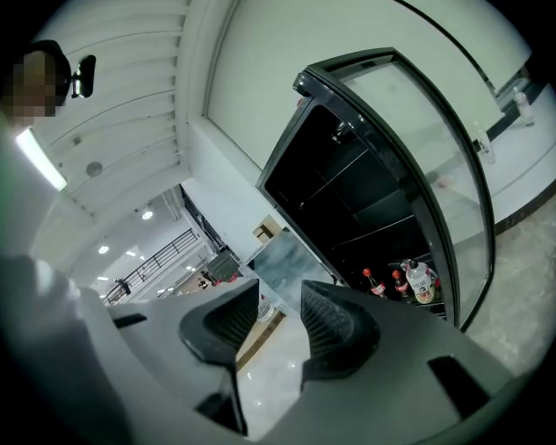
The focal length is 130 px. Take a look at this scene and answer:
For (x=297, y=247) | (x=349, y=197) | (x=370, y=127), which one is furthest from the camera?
(x=297, y=247)

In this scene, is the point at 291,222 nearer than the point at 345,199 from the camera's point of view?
Yes

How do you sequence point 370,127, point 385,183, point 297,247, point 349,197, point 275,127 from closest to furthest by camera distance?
point 370,127
point 385,183
point 349,197
point 275,127
point 297,247

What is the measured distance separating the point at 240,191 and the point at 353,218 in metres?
1.225

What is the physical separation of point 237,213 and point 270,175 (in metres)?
1.538

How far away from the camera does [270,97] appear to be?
2.658 feet

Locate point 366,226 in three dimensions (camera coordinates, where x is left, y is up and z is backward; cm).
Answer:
(-44.7, -2.0, -59.4)

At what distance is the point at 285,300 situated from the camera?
38.81 inches

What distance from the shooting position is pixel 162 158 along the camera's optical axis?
1671 millimetres

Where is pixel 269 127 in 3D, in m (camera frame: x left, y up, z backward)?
(0.078, 0.830, -1.006)

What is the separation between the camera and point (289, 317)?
51.92 inches

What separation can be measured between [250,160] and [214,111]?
0.823 metres

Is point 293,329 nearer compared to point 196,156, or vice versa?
point 293,329

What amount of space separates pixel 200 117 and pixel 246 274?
2076 millimetres

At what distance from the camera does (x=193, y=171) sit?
2082 mm

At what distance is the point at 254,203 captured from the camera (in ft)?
4.684

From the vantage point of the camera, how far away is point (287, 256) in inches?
45.44

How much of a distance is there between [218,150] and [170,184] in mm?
1436

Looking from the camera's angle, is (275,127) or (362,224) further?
(275,127)

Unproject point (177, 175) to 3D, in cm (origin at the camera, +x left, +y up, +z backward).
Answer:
(186.9, 87.3, -204.2)

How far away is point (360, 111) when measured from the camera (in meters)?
0.140

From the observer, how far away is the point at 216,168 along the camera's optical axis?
151.3 centimetres

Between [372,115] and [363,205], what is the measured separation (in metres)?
0.499
